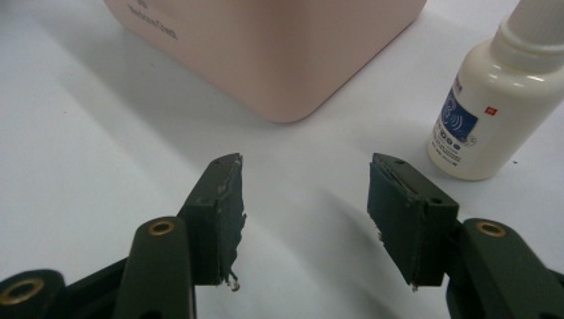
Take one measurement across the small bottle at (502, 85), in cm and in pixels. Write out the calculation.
Physical size ≈ 3.2 cm
Endpoints: (468, 54), (542, 121)
Size in pixels = √((542 − 468)² + (121 − 54)²) = 100 px
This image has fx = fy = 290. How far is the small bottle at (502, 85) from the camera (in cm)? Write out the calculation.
Depth = focal length × physical size / size in pixels = 290 × 3.2 / 100 = 9.3 cm
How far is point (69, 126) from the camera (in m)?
0.186
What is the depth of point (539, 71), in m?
0.083
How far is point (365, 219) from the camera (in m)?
0.123
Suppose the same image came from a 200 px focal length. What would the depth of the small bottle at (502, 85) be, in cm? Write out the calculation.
Depth = focal length × physical size / size in pixels = 200 × 3.2 / 100 = 6.4 cm
